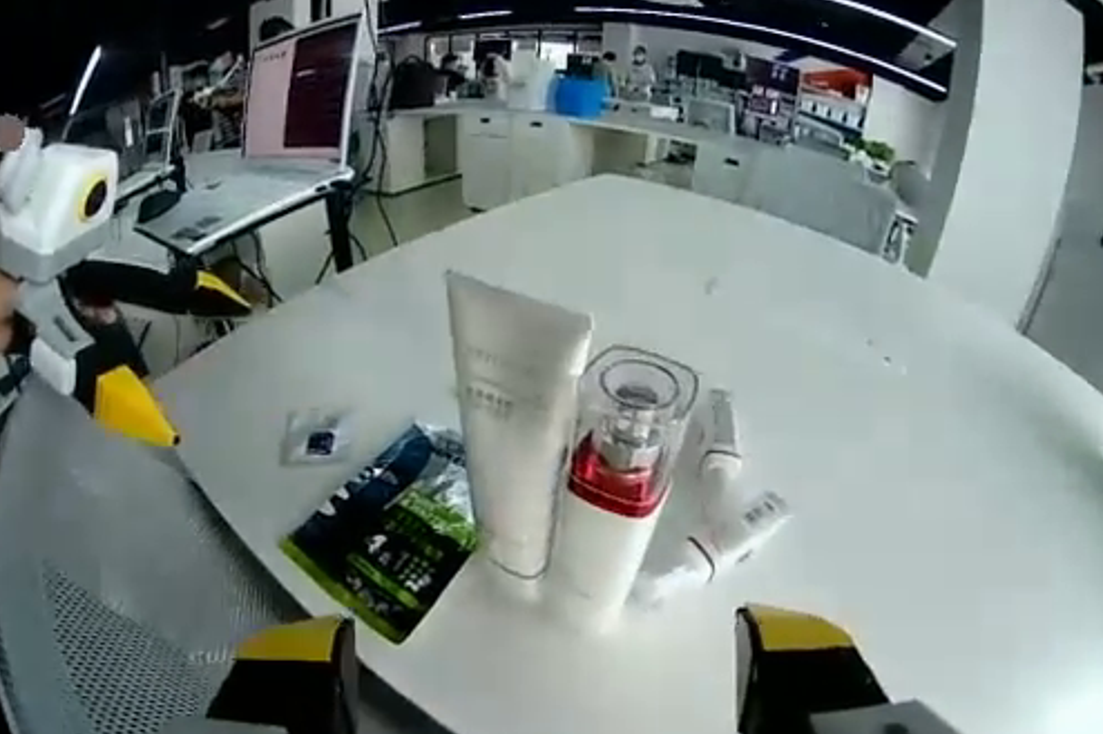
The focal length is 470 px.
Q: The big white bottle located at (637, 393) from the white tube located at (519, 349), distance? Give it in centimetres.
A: Close to 4.3cm.
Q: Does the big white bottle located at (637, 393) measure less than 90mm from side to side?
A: yep
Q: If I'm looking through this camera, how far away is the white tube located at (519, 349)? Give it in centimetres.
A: Approximately 16.1cm.
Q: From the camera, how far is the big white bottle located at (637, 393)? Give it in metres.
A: Roughly 0.154m from the viewpoint.
